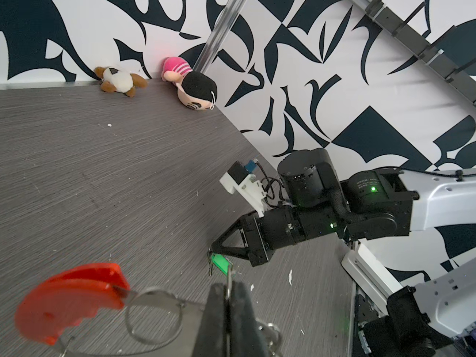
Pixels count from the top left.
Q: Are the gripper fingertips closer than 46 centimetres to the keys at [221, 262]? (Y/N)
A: Y
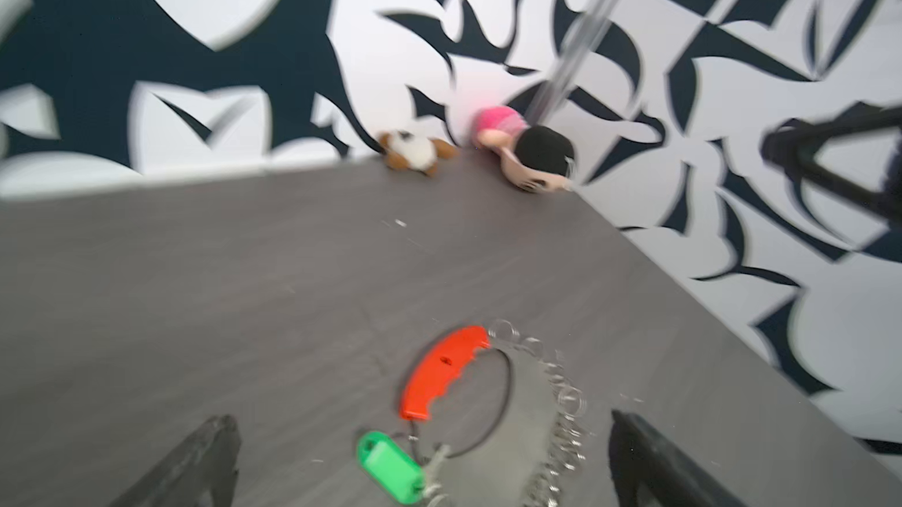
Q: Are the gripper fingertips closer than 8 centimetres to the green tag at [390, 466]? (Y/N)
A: N
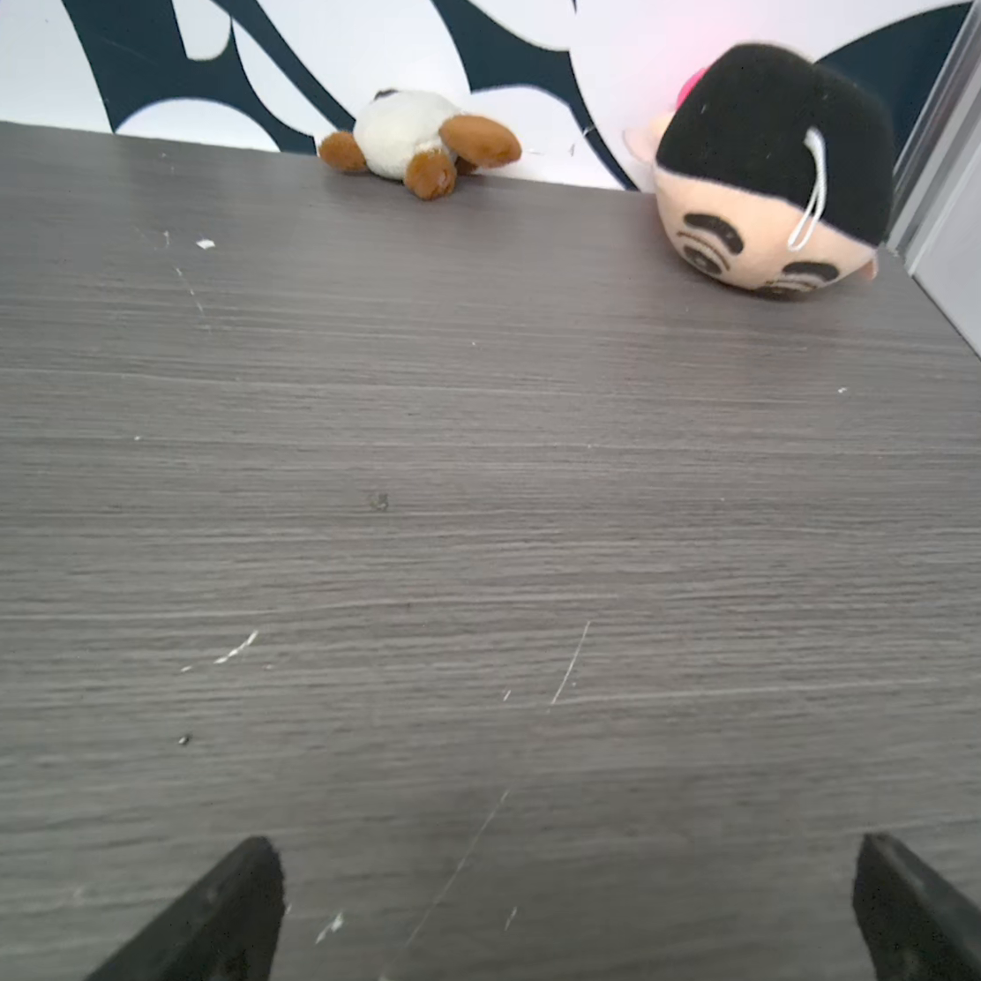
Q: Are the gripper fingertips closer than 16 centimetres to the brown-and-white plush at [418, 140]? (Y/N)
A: N
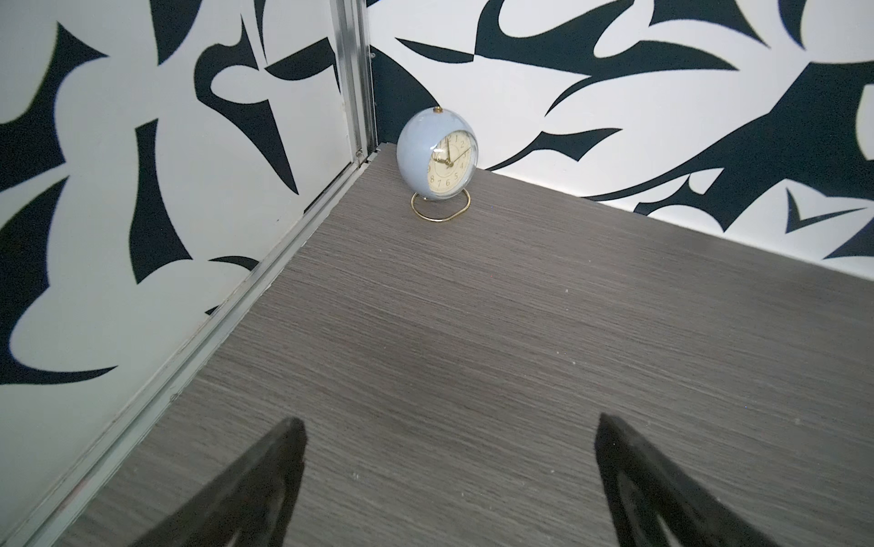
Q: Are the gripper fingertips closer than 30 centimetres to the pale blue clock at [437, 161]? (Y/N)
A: Y
